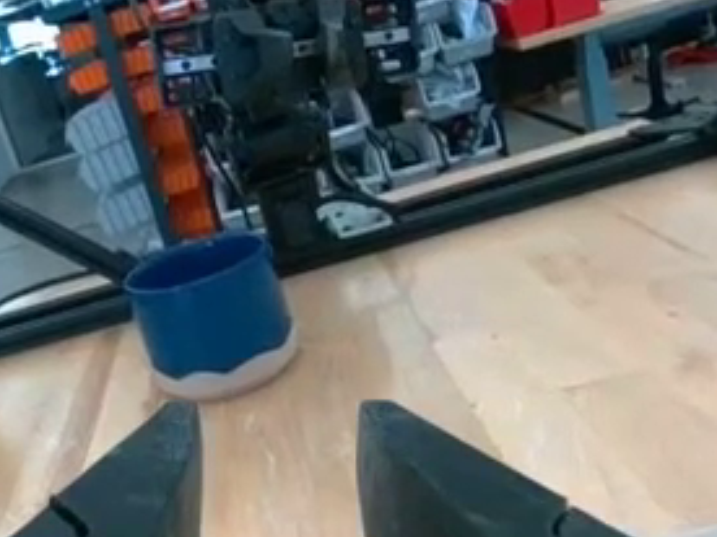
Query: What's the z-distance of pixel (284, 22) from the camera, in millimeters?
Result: 586 mm
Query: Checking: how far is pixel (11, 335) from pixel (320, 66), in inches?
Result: 15.1 in
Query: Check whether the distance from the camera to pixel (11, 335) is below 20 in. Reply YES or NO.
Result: NO
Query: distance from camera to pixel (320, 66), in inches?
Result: 22.7 in
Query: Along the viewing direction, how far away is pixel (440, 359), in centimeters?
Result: 53.9 cm
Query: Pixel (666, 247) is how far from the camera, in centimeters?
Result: 62.1 cm
